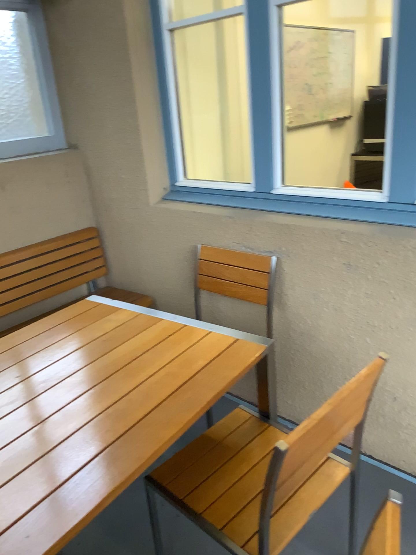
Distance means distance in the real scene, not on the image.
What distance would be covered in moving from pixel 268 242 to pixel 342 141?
2.51 metres

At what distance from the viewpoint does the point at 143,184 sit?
8.00ft

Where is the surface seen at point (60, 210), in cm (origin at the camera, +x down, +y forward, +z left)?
(-35, 267, 85)

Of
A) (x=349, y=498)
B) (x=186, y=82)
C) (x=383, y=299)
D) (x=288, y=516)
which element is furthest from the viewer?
(x=186, y=82)

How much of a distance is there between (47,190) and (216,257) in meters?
1.12

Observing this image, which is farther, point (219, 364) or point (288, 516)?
point (219, 364)

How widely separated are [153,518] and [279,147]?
160 cm

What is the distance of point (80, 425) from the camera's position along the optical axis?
1.18 m

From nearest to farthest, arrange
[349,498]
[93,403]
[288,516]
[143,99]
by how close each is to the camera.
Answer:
1. [288,516]
2. [93,403]
3. [349,498]
4. [143,99]

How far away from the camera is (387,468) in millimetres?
1419

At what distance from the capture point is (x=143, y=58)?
225 cm

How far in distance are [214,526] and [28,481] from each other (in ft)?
1.60

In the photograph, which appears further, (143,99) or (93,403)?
(143,99)

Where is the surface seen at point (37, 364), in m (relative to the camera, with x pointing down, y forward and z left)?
(0.30, 1.49, 0.55)

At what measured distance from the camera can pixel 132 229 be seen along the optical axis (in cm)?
263

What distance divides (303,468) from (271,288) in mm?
1092

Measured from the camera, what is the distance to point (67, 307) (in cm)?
190

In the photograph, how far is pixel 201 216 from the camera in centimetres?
224

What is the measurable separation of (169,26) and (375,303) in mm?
1632

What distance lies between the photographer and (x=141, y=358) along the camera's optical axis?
4.84ft

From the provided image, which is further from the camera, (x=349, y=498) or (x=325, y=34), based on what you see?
(x=325, y=34)

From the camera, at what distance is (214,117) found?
2846 millimetres

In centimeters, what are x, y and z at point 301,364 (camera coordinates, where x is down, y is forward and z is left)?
(42, 210, -43)
